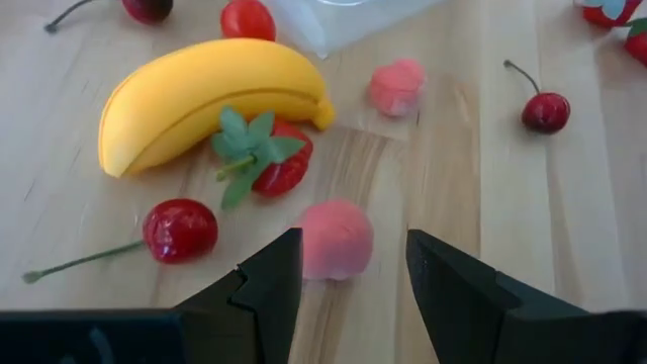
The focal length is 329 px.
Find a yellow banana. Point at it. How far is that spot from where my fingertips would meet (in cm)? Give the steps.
Where the fingertips would meet: at (356, 241), depth ≈ 11.0 cm
Yellow banana: at (202, 86), depth ≈ 12.0 cm
Forward = object depth - fingertip depth = 12.0 - 11.0 = 1.0 cm
Right of the fingertips ≈ -5.6 cm
Down from the fingertips ≈ -5.5 cm
Straight-line distance = sqrt(forward^2 + right^2 + down^2) = sqrt(1.0^2 + (-5.6)^2 + (-5.5)^2) = 7.9 cm
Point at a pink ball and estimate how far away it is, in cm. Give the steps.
Position in the image: (336, 238)
Edge pixels: (337, 199), (337, 280)
Size in pixels = 280 - 199 = 81 px
Physical size ≈ 3.5 cm
Depth = focal length * physical size / size in pixels = 329 * 3.5 / 81 = 14.2 cm
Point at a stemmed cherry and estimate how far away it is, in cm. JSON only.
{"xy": [181, 230], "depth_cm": 11.5}
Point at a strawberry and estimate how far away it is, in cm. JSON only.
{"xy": [273, 161], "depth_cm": 12.0}
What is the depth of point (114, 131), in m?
0.115
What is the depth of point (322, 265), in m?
0.134
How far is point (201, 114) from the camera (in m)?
0.122
